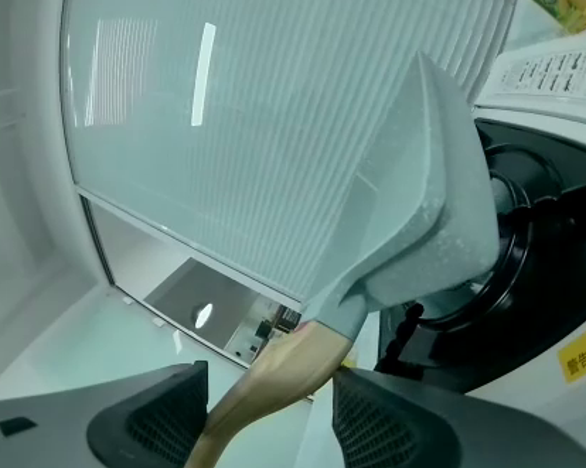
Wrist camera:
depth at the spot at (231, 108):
50.1 cm
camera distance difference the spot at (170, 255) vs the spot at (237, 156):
123.1 cm
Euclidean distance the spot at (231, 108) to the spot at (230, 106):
0.5 cm
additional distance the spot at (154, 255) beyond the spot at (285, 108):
123.9 cm
